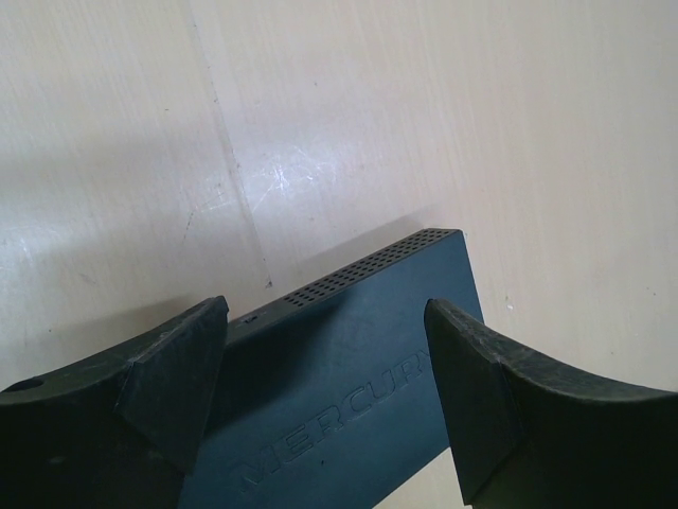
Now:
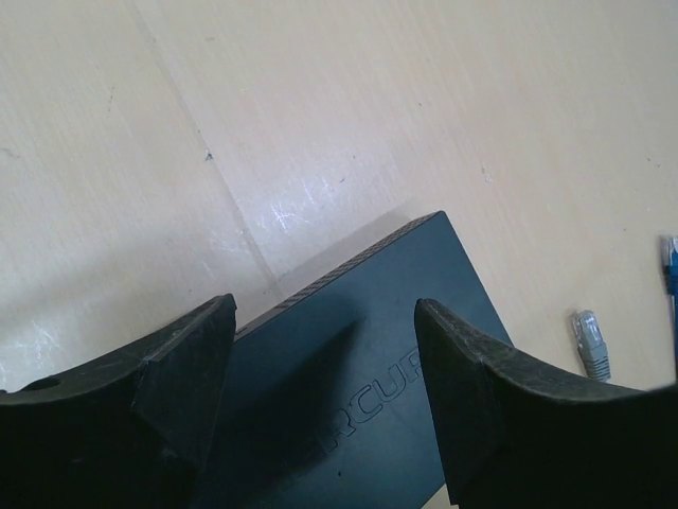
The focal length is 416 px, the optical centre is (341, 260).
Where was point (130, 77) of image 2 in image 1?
[210, 204]
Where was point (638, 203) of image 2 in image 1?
[629, 327]
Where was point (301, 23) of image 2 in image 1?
[376, 150]
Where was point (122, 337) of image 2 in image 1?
hidden
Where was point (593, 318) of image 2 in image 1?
hidden
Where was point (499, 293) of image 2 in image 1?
hidden
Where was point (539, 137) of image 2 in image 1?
[562, 265]
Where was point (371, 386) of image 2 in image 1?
moved
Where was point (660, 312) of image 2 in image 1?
hidden
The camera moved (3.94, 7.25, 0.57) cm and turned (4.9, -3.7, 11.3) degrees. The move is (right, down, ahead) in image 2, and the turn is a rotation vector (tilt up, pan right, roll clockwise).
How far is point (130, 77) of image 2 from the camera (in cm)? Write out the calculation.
In image 1: (210, 204)
Lens distortion: small
With the camera's turn undone = (210, 204) rotated by (-4.9, 3.7, -11.3) degrees = (235, 264)
Disparity in y = 264 - 77 = 187 px
Pixels from centre = 264 - 260 = 4 px
Depth = (focal length × move down - pixels from centre × move ahead) / disparity = (416 × 7.25 - 4 × 0.57) / 187 = (3016 - 2.28) / 187 = 3013.72 / 187 = 16.1 cm
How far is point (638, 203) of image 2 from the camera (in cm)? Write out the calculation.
In image 1: (629, 327)
Lens distortion: small
With the camera's turn undone = (629, 327) rotated by (-4.9, 3.7, -11.3) degrees = (686, 304)
Disparity in y = 304 - 203 = 101 px
Pixels from centre = 304 - 260 = 44 px
Depth = (focal length × move down - pixels from centre × move ahead) / disparity = (416 × 7.25 - 44 × 0.57) / 101 = (3016 - 25.08) / 101 = 2990.92 / 101 = 29.6 cm
